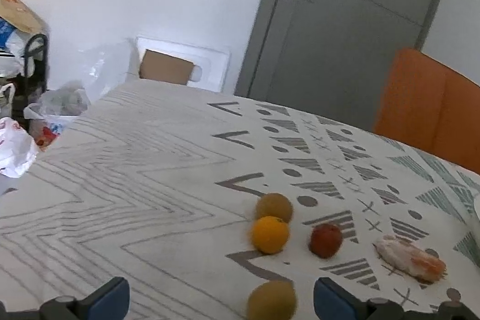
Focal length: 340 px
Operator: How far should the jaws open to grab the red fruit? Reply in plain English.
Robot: The real-world width of the red fruit is close to 23 mm.
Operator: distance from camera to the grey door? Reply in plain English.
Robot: From the lens, the grey door is about 1361 mm away.
